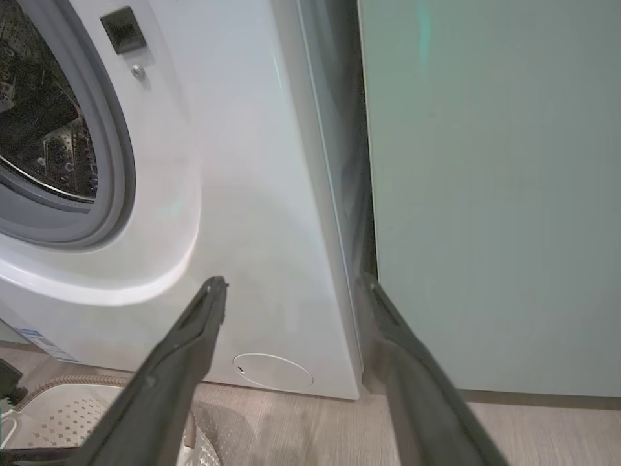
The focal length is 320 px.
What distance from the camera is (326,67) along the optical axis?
188 mm

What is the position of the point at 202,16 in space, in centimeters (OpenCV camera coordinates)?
(-5.5, -11.0, 15.5)

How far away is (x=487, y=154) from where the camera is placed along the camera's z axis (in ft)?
0.62

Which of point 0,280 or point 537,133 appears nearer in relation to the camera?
point 537,133

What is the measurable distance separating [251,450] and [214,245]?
33.8cm

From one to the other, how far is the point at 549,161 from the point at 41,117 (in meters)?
0.68

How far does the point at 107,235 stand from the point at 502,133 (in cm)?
36.0

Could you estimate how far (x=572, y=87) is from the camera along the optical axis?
15.9 centimetres

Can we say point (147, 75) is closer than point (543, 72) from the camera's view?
No

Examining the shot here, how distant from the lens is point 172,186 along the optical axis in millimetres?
257

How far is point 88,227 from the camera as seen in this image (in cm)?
31.3

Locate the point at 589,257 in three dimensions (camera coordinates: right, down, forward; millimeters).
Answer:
(191, 17, 225)

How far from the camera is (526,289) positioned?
254 millimetres

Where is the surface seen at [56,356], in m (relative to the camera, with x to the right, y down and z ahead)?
(-0.498, 0.244, 0.570)

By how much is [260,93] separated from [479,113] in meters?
0.12

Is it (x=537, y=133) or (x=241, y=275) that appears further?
(x=241, y=275)

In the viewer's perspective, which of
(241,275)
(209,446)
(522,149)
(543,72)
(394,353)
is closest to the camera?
(394,353)

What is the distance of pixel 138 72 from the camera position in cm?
19.4

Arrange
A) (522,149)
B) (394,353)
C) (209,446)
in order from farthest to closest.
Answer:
(209,446) → (522,149) → (394,353)

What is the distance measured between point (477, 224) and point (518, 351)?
16.9 cm

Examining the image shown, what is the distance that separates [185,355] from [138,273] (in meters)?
0.33

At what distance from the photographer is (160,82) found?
0.20 meters

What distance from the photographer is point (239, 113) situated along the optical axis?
0.611 feet
